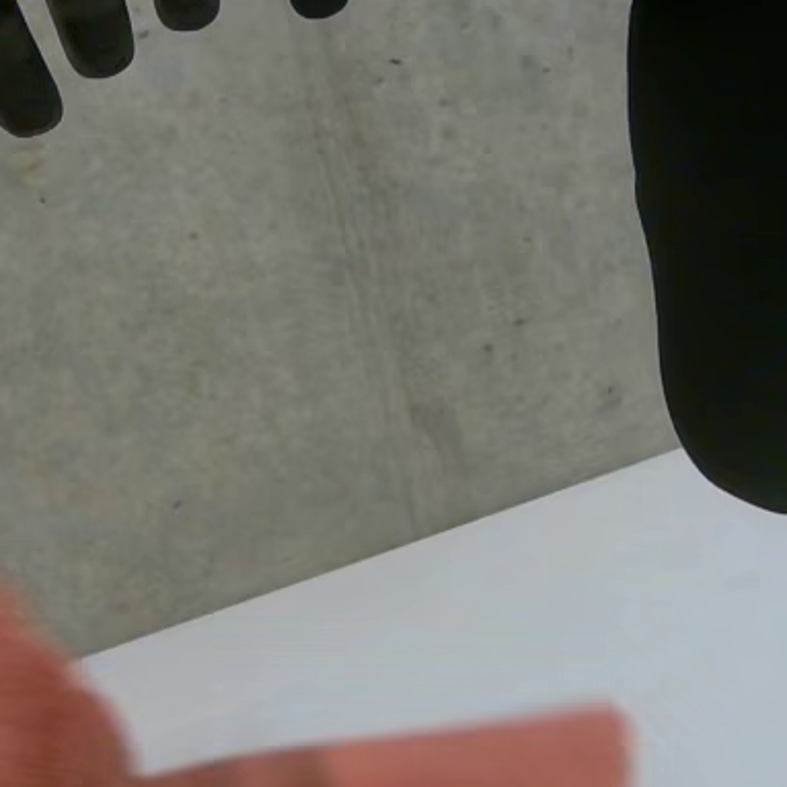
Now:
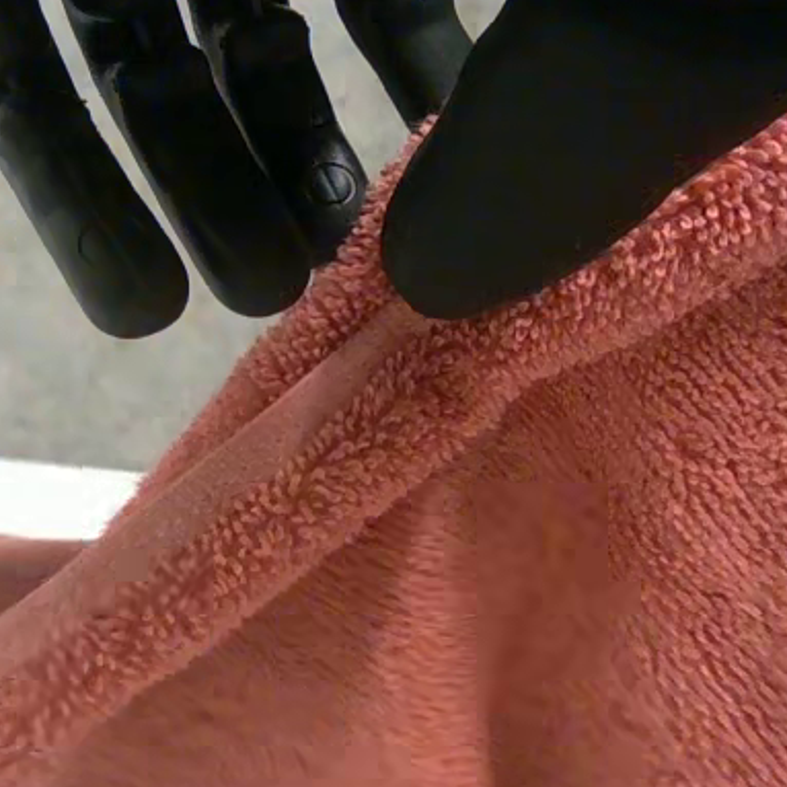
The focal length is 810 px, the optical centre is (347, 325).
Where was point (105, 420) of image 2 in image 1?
[191, 572]
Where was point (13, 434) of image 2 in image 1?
[120, 619]
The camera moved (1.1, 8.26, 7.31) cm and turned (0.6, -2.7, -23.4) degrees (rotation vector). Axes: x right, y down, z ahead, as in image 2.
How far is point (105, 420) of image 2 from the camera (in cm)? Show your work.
Same point in image 1: (191, 572)
Lens distortion: small
Corrected for the turn = (191, 572) rotated by (-0.6, 2.7, 23.4) degrees = (143, 504)
Shift in y = 504 - 420 = 84 px
Pixels from centre = 504 - 325 = 179 px
Depth = (focal length * move down - pixels from centre * move ahead) / shift = (810 * 8.26 - 179 * 7.31) / 84 = (6690.6 - 1308.49) / 84 = 5382.11 / 84 = 64.1 cm
